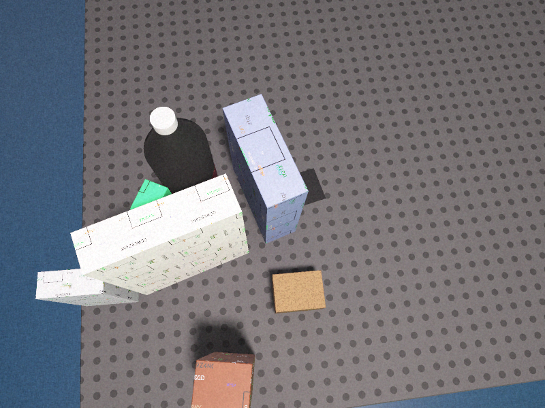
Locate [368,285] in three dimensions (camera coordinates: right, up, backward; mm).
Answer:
(175, -149, -739)

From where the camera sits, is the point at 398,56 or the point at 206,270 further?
the point at 398,56

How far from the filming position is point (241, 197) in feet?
2.572

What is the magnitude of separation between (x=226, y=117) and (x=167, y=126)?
117mm

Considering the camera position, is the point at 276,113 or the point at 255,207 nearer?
the point at 255,207

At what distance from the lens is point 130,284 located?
0.601 metres

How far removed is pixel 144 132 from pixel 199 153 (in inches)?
12.88

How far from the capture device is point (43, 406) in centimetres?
148.6

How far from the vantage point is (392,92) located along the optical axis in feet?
2.829

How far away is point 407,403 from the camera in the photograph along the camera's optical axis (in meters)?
1.518

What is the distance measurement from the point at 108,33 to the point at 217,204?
618mm

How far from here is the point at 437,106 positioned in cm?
85.5

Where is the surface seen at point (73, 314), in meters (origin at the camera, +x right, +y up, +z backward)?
(-0.774, -0.431, -1.584)

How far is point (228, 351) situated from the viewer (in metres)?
0.700

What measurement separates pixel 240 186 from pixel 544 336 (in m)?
0.611

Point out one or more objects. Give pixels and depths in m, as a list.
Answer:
- box (80,289): 0.559 m

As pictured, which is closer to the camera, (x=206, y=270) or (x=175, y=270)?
(x=175, y=270)

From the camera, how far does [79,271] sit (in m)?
0.566
